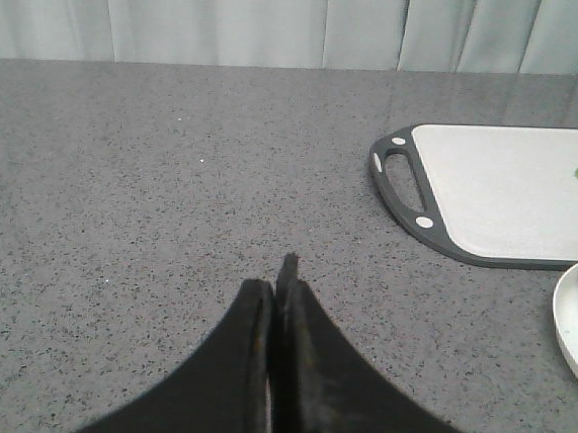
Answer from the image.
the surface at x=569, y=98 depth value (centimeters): 70
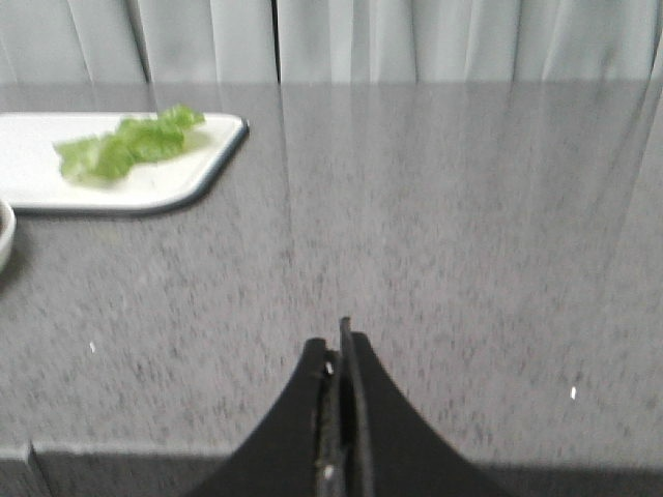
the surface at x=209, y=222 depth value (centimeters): 37
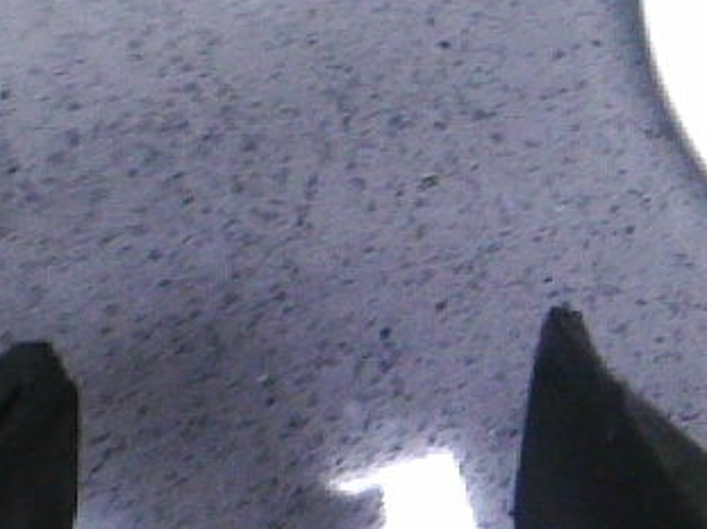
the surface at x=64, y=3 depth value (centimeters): 28
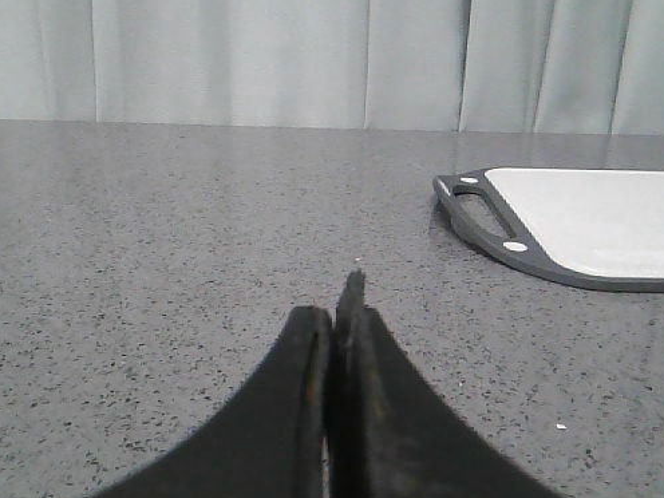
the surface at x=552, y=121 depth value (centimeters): 79
